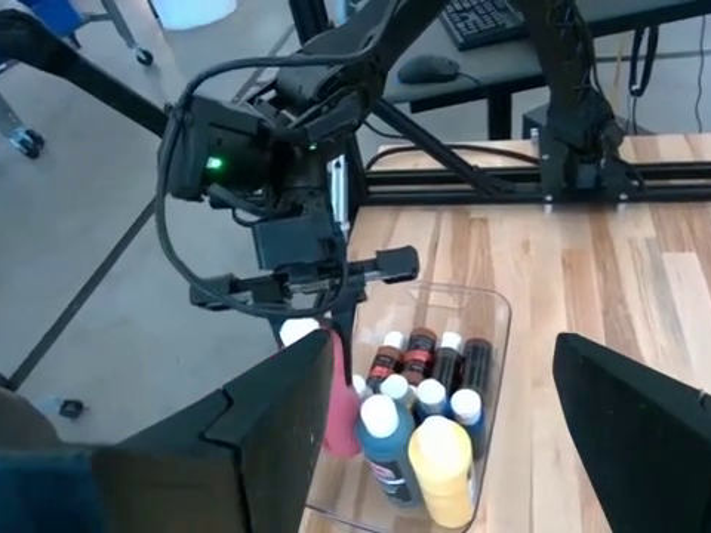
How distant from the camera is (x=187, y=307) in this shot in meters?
1.936

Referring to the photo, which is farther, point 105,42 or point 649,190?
point 105,42

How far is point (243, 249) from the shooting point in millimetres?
2108

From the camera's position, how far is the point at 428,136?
70.5 centimetres

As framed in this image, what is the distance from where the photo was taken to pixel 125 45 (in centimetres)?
403.6

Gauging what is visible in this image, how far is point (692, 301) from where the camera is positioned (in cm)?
55.7

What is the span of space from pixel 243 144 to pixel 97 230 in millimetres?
2372

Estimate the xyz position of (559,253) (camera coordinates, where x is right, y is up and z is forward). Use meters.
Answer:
(0.289, 0.018, 0.657)

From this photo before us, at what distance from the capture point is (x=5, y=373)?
1.901 metres

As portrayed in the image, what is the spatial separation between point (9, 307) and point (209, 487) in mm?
2573

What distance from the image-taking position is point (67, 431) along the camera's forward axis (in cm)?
165.7

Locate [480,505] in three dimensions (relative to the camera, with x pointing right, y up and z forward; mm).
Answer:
(123, -235, 461)

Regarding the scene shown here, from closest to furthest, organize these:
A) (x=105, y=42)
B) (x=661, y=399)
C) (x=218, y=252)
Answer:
1. (x=661, y=399)
2. (x=218, y=252)
3. (x=105, y=42)

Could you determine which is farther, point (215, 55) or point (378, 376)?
point (215, 55)

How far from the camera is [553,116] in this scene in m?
0.657

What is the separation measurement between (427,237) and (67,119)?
3.534 meters

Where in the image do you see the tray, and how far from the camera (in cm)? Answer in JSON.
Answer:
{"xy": [496, 320], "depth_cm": 60.4}

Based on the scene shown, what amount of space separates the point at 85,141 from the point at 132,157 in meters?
0.502
